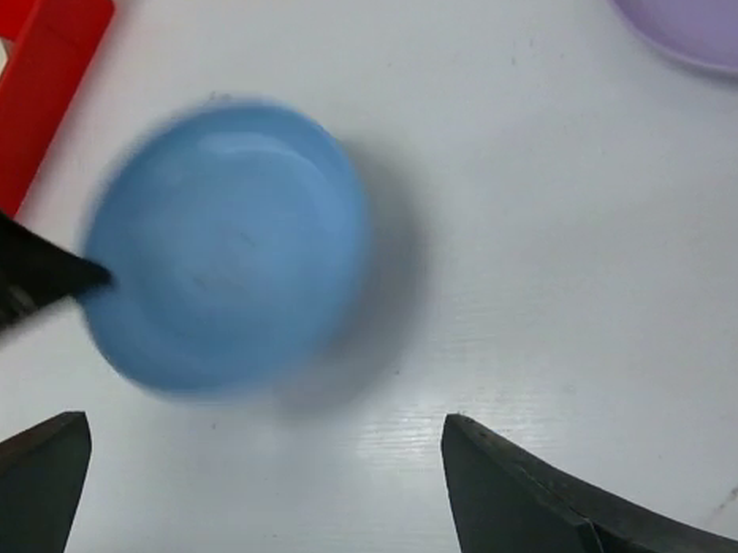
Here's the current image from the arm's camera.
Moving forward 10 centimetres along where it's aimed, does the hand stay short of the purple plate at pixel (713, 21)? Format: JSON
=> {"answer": true}
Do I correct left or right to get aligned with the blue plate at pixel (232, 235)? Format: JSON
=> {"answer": "left"}
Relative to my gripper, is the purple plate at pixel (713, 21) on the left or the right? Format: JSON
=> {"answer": "right"}
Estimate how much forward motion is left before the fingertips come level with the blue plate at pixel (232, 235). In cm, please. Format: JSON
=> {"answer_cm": 24.1}
